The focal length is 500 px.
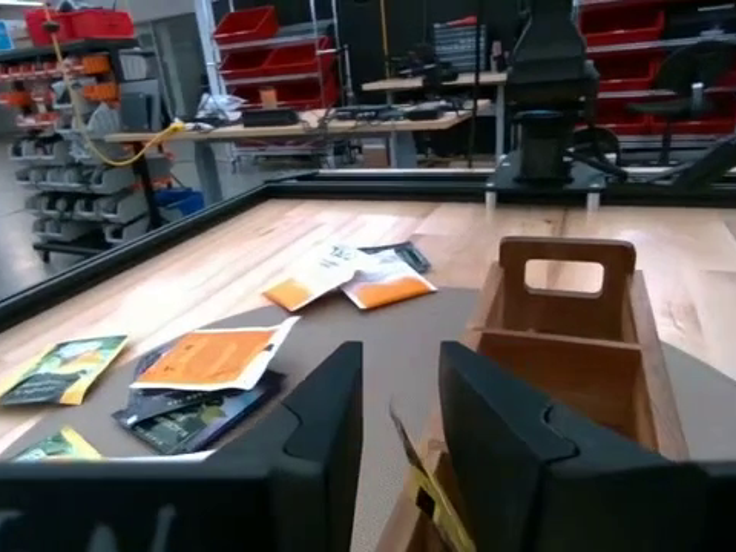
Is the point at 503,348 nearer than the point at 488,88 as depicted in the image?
Yes

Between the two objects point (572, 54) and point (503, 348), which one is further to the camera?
point (572, 54)

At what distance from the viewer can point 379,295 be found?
1.196ft

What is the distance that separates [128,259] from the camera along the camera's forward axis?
0.49 metres

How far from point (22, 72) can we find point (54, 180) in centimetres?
58.5

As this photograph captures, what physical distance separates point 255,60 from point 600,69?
308.2cm

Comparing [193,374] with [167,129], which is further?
[167,129]

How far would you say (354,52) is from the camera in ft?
14.75

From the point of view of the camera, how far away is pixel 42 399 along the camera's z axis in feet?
0.92

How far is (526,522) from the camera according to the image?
6.4cm

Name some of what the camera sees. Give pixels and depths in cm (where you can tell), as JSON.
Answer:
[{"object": "tray", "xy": [561, 331]}, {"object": "packet", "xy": [431, 491], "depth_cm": 14.3}]

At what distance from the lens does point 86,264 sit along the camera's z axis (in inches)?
18.03

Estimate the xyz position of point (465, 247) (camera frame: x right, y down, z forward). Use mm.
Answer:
(89, -26, 460)

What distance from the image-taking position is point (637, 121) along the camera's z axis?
12.046ft

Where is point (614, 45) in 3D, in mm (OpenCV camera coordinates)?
(1777, -1669, 3611)

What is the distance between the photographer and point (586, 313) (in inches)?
10.89

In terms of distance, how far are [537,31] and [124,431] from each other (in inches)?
19.82

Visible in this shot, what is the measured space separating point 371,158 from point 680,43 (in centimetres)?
223.7
